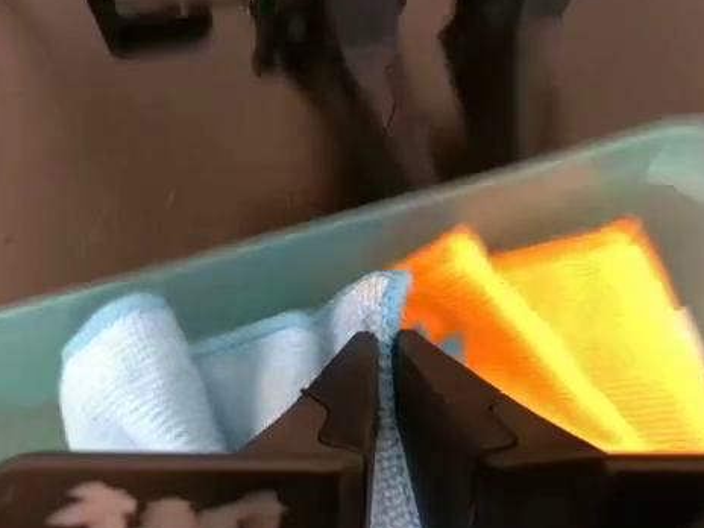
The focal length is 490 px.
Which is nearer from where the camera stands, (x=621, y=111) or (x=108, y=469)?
(x=108, y=469)

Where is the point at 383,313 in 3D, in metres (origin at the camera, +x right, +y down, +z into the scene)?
(0.007, 0.011, 0.106)

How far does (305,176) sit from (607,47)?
147mm

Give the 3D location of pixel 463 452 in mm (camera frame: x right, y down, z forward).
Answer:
(14, 25, 64)

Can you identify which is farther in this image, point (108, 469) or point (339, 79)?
point (339, 79)

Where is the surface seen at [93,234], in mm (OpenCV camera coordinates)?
(-111, -13, 206)

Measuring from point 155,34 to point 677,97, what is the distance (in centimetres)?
20.7

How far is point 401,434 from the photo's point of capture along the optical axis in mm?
95

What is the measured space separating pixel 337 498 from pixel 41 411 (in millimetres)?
190

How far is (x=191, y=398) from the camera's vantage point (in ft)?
0.398

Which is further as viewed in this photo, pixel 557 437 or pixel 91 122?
pixel 91 122

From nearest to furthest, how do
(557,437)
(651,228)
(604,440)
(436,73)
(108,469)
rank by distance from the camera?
(108,469)
(557,437)
(604,440)
(651,228)
(436,73)

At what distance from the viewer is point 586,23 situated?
0.229m

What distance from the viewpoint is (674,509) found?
1.42 inches

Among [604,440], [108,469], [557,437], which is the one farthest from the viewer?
[604,440]

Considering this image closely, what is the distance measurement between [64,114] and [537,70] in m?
0.211

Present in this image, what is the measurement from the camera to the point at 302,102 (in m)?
0.223

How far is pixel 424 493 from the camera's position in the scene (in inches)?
3.27

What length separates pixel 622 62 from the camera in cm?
22.0

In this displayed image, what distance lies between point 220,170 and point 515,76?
0.407 feet

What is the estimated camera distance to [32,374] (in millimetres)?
186

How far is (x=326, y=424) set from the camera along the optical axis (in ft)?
0.209
